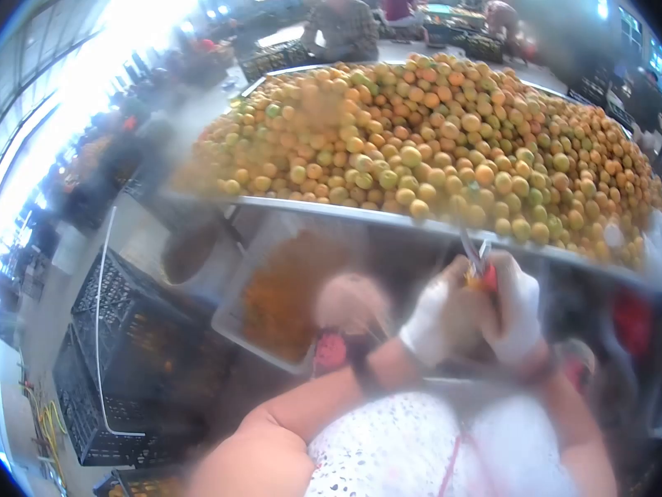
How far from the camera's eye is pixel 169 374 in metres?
0.718

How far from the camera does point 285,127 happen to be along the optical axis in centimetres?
76.1

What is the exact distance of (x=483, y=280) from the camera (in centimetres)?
21.8

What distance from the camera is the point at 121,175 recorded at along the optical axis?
86.33 inches

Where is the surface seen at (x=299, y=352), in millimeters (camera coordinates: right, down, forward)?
(-105, 340, 782)

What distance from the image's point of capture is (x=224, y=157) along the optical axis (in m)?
0.785

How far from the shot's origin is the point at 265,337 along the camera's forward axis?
0.782 metres

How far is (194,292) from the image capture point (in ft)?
2.632

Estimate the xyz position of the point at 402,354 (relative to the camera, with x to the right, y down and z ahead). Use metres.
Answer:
(0.078, 0.115, 0.253)

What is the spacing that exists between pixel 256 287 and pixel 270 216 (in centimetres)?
29.6

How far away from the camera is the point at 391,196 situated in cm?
59.8

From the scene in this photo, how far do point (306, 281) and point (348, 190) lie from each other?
1.245ft

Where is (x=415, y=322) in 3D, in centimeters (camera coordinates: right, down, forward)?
(9.1, 8.0, 25.5)

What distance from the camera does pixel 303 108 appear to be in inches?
29.75

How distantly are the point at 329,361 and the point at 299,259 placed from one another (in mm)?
514
